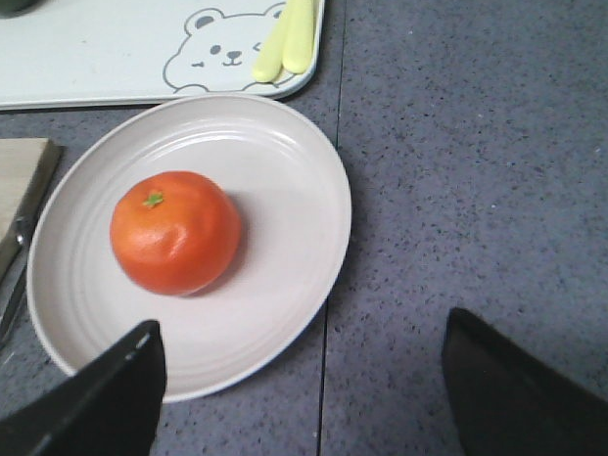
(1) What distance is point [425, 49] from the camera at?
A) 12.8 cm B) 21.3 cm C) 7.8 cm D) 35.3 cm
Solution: D)
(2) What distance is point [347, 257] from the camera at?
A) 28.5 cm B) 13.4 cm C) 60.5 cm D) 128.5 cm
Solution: A)
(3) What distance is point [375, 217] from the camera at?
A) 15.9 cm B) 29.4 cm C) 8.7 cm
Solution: B)
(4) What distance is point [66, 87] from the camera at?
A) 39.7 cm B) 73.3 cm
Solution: A)
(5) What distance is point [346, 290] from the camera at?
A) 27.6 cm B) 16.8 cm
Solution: A)
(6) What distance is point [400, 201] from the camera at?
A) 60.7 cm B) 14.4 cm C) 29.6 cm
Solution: C)
